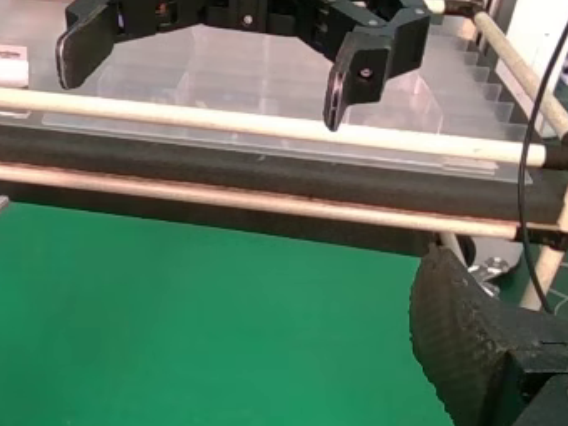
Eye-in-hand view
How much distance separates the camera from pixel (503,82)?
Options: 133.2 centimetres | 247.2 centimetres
133.2 centimetres
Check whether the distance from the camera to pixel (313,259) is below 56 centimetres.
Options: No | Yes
No
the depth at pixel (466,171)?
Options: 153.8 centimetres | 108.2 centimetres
108.2 centimetres
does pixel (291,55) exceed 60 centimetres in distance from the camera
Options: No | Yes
Yes
